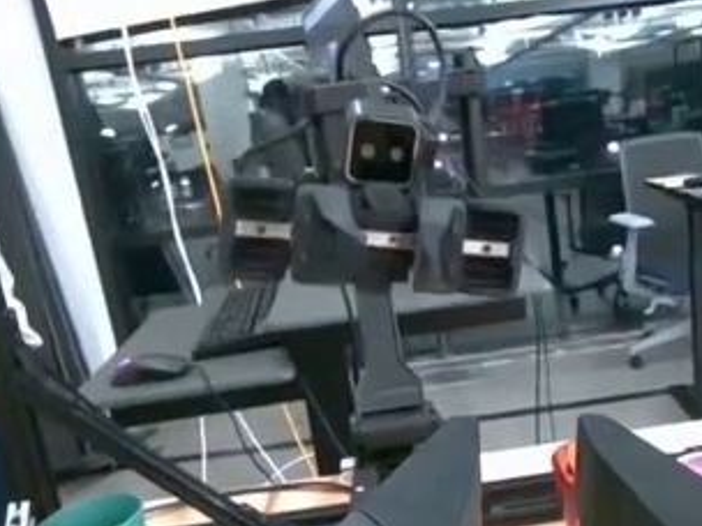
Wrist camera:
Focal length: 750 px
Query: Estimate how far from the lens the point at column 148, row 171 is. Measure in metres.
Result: 3.906 m
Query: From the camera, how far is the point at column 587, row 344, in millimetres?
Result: 3901 mm
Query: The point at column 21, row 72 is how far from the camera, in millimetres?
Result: 3742 mm
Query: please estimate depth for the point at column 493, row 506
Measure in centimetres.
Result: 77.7 cm
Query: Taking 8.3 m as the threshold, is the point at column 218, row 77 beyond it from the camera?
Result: No
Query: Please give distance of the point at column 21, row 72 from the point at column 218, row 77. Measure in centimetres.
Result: 86.3 cm
